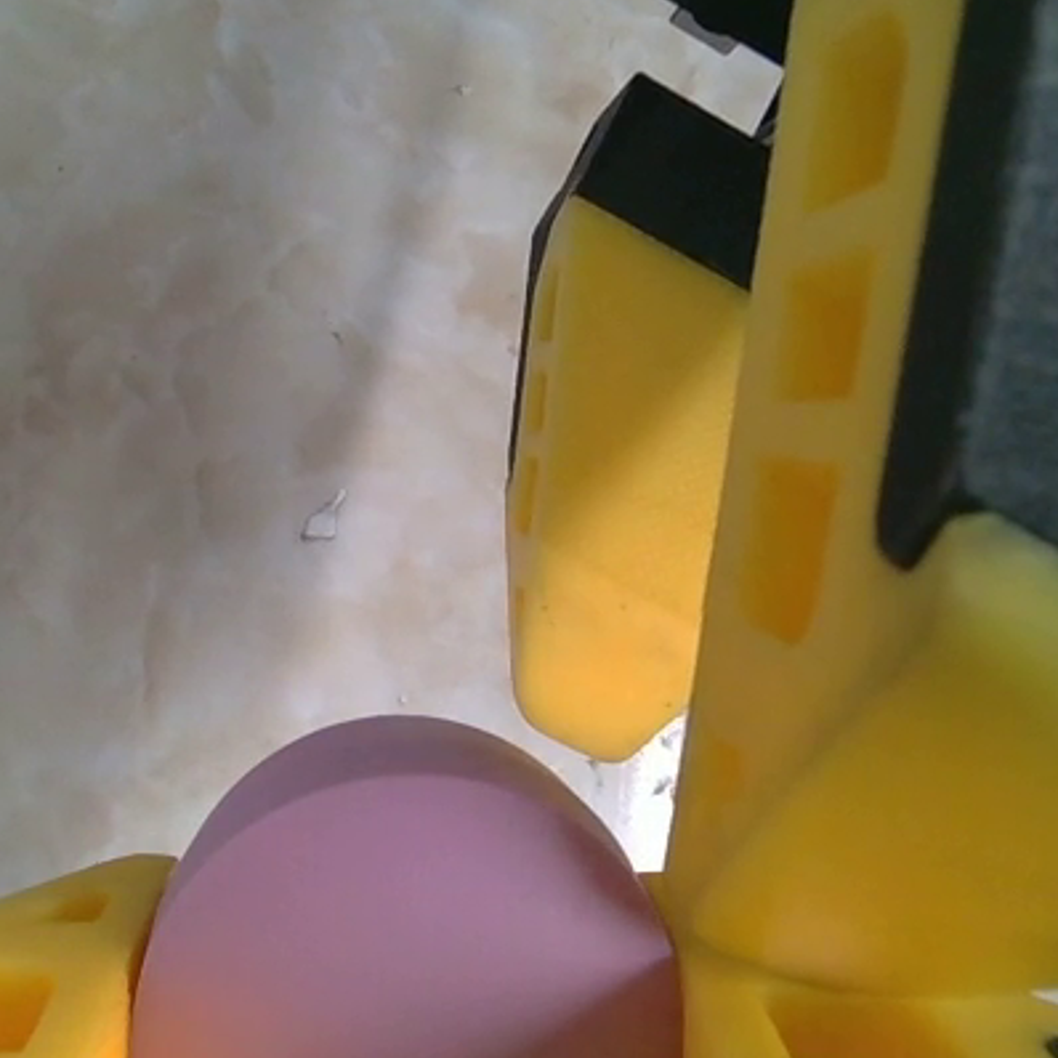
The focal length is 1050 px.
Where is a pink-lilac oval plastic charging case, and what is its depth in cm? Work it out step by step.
Pixel: (410, 958)
Edge pixels: (152, 943), (668, 943)
Apparent size = 668 - 152 = 516 px
Real size ~ 3.5 cm
Depth = focal length * real size / apparent size = 1050 * 3.5 / 516 = 7.1 cm
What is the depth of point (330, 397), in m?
0.253
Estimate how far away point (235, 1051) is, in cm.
6.9
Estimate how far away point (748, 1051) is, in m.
0.061
